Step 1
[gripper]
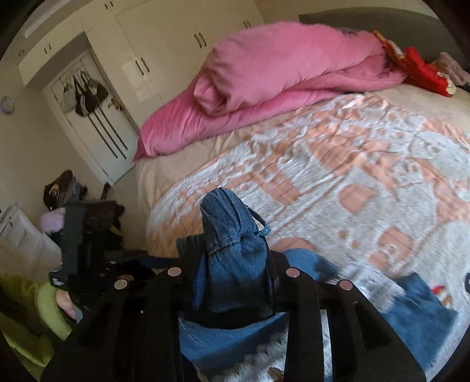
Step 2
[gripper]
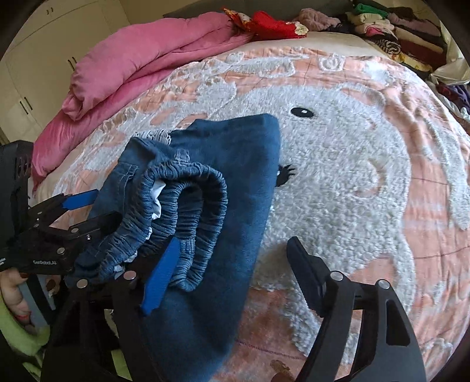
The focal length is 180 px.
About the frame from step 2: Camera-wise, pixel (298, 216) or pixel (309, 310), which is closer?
Pixel (309, 310)
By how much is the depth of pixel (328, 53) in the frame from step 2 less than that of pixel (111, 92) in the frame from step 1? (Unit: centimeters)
142.9 centimeters
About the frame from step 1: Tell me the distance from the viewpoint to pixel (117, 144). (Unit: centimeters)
220.8 centimeters
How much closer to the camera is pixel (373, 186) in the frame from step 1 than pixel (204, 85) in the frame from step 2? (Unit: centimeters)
11.7 centimeters
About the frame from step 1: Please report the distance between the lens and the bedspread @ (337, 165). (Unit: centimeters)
26.5 centimeters
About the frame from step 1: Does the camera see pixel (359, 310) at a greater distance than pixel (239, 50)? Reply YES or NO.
NO
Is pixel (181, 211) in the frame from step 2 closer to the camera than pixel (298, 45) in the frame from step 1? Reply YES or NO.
YES
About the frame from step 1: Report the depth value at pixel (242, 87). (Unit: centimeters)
38.2 centimeters
